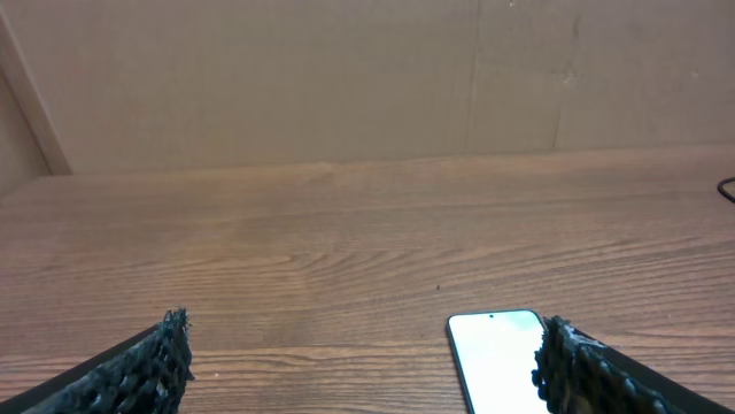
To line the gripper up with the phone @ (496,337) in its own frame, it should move 10.1 cm right and 14.7 cm down.
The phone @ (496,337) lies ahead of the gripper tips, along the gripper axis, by 14.6 cm.
